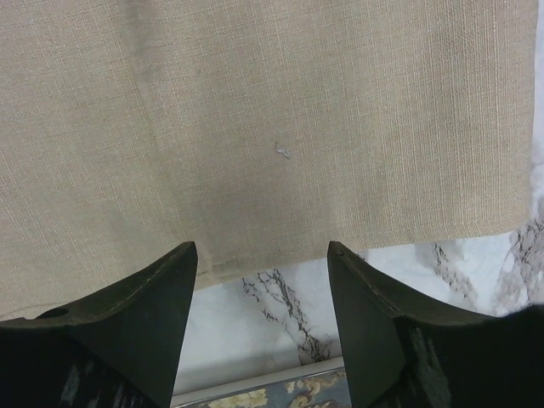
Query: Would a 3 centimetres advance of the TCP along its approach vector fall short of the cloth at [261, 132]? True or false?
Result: true
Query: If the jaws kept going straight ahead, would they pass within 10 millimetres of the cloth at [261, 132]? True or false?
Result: false
